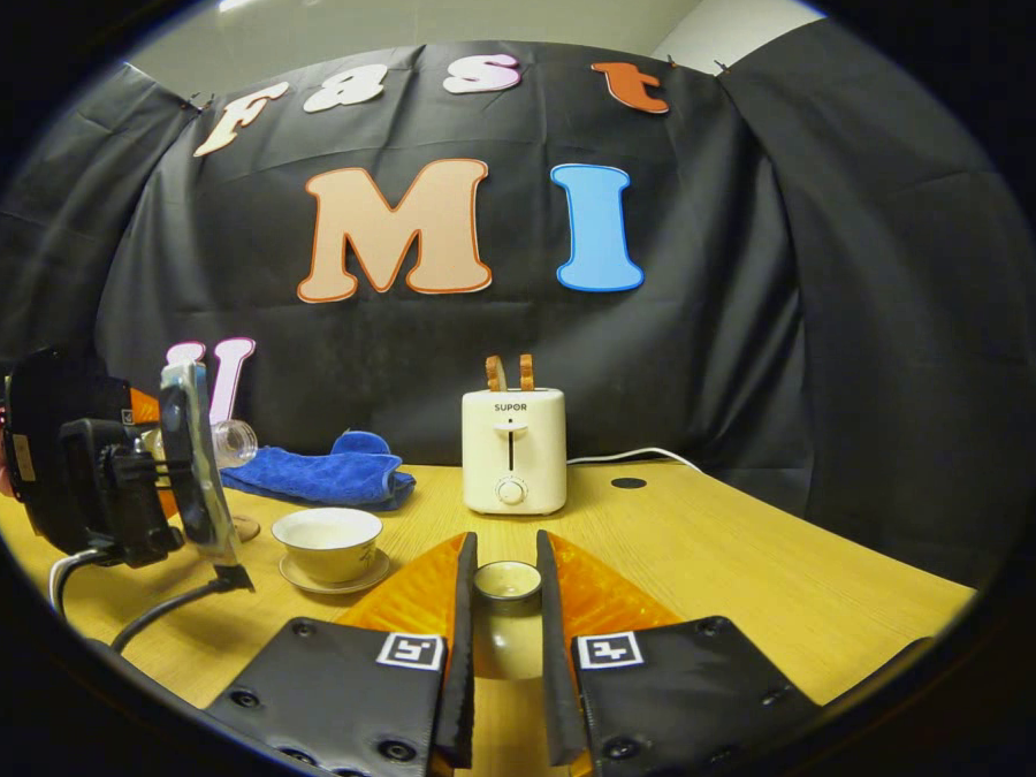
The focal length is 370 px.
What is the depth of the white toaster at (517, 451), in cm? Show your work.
Actual span: about 12.8 cm
Endpoints: (463, 454), (565, 450)
Apparent span = sqrt((565 - 463)^2 + (454 - 450)^2) = 102 px
Depth = focal length * actual span / apparent span = 370 * 12.8 / 102 = 46.4 cm
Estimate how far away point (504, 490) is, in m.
0.42
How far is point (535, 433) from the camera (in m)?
0.43
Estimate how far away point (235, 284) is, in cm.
66.0
